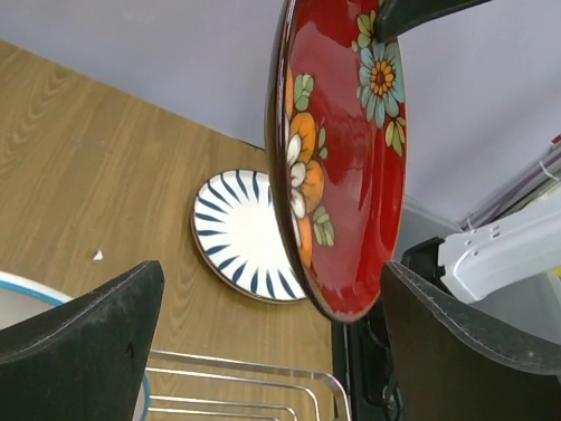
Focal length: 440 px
Input: does the plate at (342,133) sit closer to the lens than the surface at (516,108) does
Output: Yes
Input: What distance is there between the surface at (417,327) and the plate at (342,133)?
Output: Around 0.109 metres, point to point.
Input: What is the depth value of the surface at (311,385)?
Output: Looks like 0.479 metres.
Input: i need the depth for the surface at (35,219)
Output: 0.444 metres from the camera.
Input: At what distance from the camera does the surface at (127,0) appear?
Output: The camera is 0.578 metres from the surface at (127,0).
Input: Please tell me whether the surface at (193,382) or the surface at (417,327) is farther from the camera.
Output: The surface at (193,382) is more distant.
